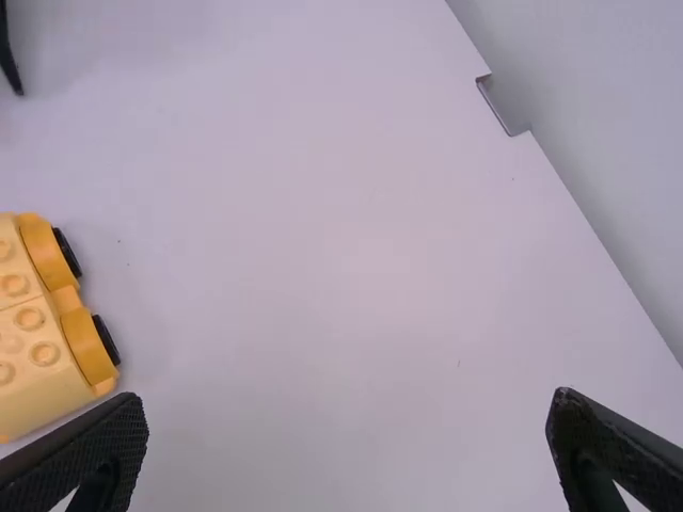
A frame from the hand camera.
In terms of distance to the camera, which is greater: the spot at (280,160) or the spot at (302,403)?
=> the spot at (280,160)
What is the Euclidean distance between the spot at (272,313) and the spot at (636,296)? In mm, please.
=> 354 mm
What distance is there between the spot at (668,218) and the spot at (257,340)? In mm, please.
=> 352 mm
